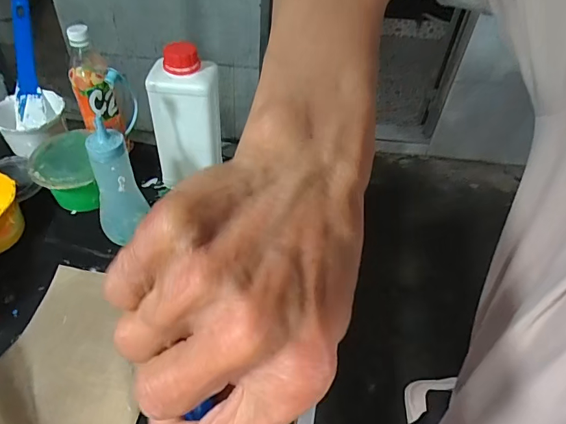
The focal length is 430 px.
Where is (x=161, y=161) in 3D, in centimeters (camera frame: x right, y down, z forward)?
(-18.3, -7.6, 64.0)

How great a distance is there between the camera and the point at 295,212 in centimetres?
15.0

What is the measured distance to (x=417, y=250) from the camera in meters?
1.551

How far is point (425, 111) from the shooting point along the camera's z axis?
7.560 feet

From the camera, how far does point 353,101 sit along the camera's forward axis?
0.581ft

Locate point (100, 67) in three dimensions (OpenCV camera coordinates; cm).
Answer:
(-27.4, -21.8, 63.0)

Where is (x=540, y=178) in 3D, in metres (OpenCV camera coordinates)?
(0.160, -0.021, 0.281)

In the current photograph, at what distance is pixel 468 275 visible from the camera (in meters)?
1.520

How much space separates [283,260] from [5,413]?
0.415m

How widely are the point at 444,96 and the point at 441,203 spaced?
68.0cm

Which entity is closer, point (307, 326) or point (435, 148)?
point (307, 326)

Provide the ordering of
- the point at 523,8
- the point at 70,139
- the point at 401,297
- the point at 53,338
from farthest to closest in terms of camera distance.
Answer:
the point at 401,297, the point at 70,139, the point at 53,338, the point at 523,8

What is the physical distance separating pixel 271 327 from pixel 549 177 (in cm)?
22.7

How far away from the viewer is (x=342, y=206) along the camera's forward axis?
0.160 metres

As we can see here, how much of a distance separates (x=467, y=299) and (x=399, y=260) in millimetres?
246

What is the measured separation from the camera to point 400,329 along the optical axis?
146.7 cm

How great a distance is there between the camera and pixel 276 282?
0.439 feet

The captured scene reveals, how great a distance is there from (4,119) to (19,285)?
315mm

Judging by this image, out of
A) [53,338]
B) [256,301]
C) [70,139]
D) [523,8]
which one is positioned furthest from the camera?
[70,139]

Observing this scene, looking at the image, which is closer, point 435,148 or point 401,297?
point 401,297

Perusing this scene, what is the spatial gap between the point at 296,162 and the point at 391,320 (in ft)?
4.649

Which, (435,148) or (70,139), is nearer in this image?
(70,139)

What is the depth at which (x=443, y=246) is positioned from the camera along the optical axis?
155.2 centimetres
